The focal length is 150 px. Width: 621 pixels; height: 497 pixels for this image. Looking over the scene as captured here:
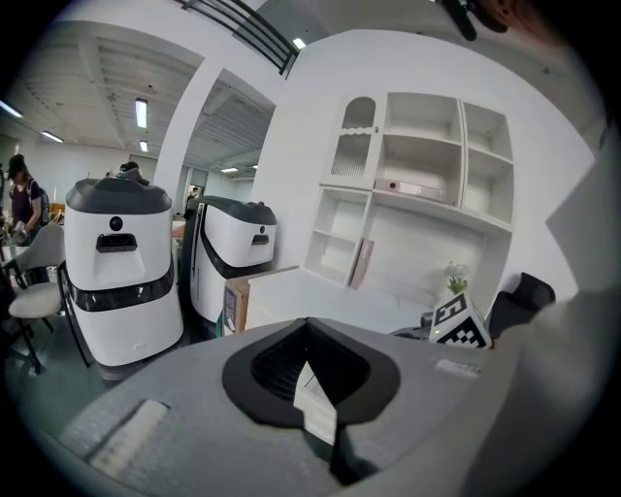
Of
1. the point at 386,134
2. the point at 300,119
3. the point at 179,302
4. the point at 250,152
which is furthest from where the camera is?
the point at 250,152

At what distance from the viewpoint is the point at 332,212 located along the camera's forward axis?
0.99 meters

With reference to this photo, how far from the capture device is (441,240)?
0.68 meters

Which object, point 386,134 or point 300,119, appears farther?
point 300,119

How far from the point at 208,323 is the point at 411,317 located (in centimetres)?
126.7

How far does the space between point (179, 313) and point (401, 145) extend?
1637 mm

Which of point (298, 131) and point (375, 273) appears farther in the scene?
point (298, 131)

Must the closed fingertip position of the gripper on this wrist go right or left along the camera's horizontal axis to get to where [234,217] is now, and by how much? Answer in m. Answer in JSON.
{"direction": "left", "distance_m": 0.458}

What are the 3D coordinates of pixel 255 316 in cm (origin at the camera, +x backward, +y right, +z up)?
(-59.0, -23.5, -31.2)

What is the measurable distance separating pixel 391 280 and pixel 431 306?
0.995ft

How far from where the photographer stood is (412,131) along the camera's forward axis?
0.70m

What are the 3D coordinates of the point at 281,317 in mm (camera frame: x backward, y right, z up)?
(-505, -100, -264)

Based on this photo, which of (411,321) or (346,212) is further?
(346,212)

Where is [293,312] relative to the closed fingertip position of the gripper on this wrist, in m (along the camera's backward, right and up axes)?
(-0.376, -0.062, -0.177)

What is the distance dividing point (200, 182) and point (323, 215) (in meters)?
6.88

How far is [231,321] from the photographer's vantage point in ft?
2.19

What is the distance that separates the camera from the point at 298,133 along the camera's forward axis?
47.23 inches

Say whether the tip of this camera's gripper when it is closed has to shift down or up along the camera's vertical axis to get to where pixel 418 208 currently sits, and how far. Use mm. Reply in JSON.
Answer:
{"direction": "up", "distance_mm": 254}

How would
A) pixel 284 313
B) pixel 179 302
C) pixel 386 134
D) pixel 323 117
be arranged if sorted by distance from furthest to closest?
pixel 323 117, pixel 179 302, pixel 386 134, pixel 284 313

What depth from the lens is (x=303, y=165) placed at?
1.17 m

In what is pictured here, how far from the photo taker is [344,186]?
731mm

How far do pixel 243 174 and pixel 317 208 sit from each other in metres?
5.92

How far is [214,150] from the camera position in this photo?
3.57 m

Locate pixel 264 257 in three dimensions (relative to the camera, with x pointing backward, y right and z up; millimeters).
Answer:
(-1102, -344, -88)

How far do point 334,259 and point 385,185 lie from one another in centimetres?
60.3

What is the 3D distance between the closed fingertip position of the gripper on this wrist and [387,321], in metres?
0.57

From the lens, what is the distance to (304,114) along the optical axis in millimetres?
1160
